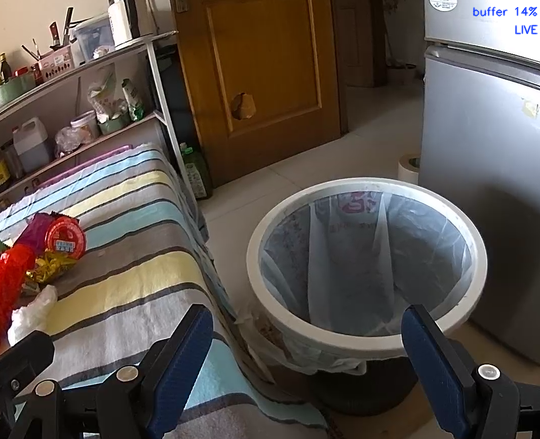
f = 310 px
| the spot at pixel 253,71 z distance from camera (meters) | 1.26 |
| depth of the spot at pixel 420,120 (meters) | 1.81 |
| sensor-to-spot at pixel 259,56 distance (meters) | 1.24 |
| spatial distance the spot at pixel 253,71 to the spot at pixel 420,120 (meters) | 1.20 |
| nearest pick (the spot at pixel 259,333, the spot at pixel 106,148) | spot at pixel 259,333 |
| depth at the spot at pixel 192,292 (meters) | 0.23 |
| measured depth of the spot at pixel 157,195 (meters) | 0.36 |
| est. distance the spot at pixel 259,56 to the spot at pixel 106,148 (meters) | 0.78 |
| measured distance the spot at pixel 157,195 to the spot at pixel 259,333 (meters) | 0.20 |
